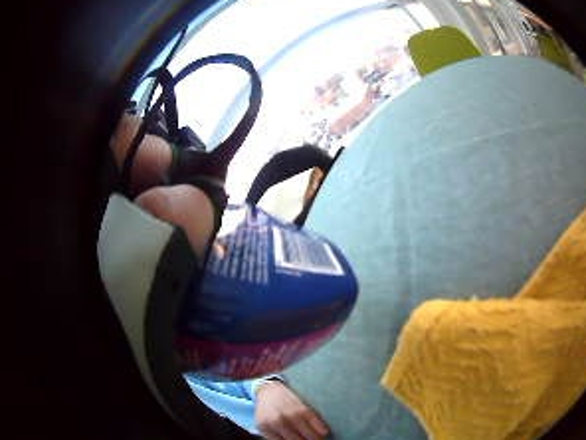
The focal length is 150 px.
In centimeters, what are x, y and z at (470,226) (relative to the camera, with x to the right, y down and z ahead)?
(13.7, 0.6, 6.3)

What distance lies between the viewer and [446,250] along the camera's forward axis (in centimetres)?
7.8

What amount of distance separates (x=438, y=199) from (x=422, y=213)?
2.2 centimetres

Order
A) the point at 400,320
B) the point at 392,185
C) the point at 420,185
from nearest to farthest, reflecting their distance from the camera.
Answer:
the point at 400,320
the point at 420,185
the point at 392,185

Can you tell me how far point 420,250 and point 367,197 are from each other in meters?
0.114

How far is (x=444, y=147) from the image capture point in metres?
0.101

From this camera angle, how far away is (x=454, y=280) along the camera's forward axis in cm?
6.3

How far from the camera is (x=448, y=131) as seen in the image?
9.7 cm

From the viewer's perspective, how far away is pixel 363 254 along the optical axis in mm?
164

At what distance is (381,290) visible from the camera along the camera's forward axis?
0.401 feet

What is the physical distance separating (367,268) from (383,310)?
0.167ft

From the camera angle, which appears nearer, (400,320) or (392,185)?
(400,320)

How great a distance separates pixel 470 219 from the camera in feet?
0.211

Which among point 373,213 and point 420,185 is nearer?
point 420,185

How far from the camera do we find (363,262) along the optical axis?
15.8cm

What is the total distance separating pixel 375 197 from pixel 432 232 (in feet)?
0.320

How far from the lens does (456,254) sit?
0.226 feet

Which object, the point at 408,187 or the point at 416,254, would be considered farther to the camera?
the point at 408,187

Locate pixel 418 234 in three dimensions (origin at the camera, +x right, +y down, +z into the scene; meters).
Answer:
(0.117, 0.015, 0.108)

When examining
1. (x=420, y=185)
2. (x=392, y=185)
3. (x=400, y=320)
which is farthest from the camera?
(x=392, y=185)

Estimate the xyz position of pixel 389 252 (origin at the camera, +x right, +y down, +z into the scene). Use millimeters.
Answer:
(98, 35, 132)

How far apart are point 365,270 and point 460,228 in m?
0.109

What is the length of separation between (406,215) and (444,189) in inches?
1.95
